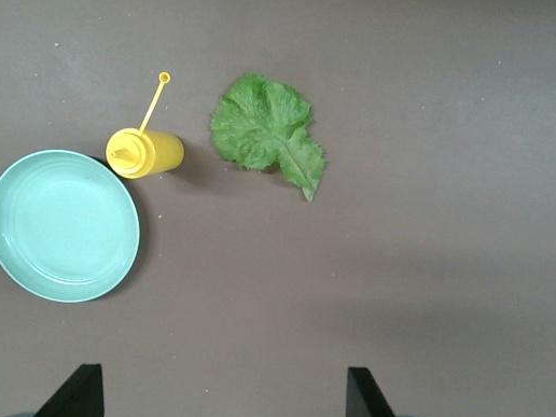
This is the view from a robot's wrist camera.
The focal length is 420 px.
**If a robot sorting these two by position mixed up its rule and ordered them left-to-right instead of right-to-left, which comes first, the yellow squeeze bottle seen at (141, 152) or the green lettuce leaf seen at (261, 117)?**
the yellow squeeze bottle

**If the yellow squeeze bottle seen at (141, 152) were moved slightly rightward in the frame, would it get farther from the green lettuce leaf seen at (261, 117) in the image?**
no

